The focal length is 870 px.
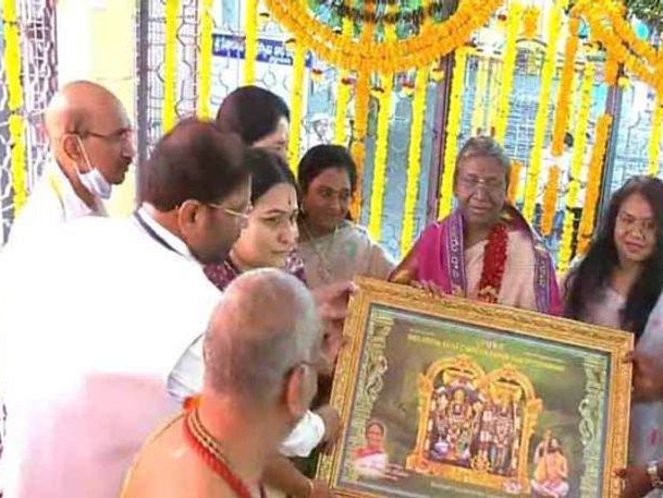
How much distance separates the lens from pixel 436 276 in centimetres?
311

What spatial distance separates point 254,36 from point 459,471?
2667 millimetres

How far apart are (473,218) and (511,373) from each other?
29.4 inches

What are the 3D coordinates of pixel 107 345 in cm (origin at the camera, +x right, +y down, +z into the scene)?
(-50, 22, 197)

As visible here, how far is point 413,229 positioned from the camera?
15.2ft

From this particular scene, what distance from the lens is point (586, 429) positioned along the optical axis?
8.03ft

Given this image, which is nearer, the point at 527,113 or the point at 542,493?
the point at 542,493

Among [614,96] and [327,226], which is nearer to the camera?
[327,226]

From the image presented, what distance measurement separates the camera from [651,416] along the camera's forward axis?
303 centimetres

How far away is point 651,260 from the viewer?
117 inches

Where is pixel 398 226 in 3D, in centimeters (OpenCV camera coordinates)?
(37, -13, 473)

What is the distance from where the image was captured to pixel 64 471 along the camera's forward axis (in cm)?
216

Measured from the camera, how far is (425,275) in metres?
3.15

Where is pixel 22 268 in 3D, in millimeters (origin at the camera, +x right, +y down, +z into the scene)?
(-791, 50, 2261)

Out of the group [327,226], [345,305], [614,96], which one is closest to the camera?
[345,305]

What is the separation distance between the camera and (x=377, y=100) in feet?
14.7

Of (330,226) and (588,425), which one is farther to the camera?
(330,226)

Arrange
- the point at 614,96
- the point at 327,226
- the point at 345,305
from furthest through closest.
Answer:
the point at 614,96 > the point at 327,226 > the point at 345,305

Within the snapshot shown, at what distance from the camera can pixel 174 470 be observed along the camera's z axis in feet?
4.87

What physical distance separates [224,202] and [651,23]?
107 inches

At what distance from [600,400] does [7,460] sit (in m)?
1.69

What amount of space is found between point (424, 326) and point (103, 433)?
0.99 metres

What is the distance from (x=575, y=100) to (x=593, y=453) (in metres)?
2.47
